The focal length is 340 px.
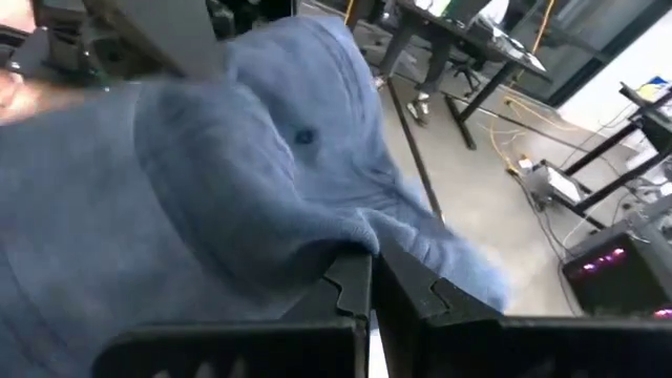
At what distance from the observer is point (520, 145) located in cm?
365.1

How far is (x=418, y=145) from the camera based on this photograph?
266.7 centimetres

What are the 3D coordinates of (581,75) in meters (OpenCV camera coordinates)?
(3.369, -1.618, 4.738)

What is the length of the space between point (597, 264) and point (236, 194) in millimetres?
2729

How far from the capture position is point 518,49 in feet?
8.415

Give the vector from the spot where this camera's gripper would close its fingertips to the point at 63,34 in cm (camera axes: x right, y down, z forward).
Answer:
(-39.5, -23.5, 35.8)

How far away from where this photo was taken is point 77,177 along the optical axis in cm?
10.7

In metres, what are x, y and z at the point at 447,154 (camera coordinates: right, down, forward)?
(0.880, -0.292, 2.810)

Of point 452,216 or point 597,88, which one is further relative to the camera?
point 597,88

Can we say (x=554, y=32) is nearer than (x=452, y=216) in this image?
No

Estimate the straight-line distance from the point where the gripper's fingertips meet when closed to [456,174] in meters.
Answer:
2.700

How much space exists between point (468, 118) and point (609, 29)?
2642mm

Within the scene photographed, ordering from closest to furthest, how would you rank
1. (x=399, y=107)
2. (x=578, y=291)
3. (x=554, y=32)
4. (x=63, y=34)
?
(x=63, y=34) < (x=578, y=291) < (x=399, y=107) < (x=554, y=32)

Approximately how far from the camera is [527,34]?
12.074 feet

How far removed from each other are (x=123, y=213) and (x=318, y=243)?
63mm

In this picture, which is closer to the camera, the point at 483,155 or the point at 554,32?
the point at 483,155

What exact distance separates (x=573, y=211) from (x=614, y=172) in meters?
1.346

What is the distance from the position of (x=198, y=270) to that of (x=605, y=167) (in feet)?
15.934

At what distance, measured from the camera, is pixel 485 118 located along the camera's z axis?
3.671 metres

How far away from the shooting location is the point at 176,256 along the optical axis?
0.106 metres

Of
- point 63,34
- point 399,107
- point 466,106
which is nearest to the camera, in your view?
point 63,34

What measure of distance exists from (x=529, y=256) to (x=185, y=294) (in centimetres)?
272.9

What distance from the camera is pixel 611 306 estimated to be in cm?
202.5

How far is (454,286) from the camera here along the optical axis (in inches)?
2.77

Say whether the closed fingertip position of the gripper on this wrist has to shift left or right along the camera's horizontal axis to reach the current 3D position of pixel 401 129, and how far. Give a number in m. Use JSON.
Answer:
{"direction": "right", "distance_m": 0.470}

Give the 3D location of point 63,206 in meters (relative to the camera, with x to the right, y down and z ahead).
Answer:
(-0.085, 0.005, 0.104)

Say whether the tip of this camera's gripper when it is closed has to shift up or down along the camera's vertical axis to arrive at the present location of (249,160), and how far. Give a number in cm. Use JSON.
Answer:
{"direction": "up", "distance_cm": 2.8}
